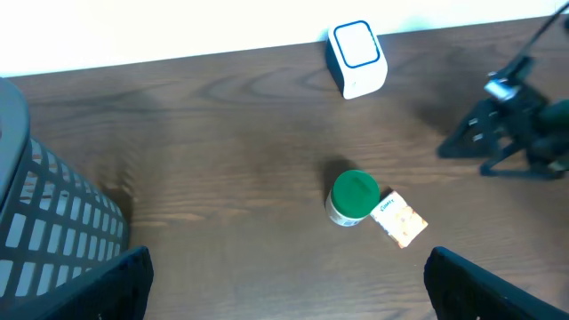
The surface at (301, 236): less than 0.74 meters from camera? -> Yes.
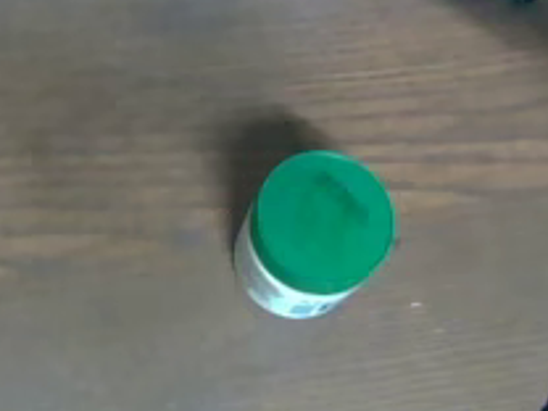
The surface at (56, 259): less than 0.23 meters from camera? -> No.
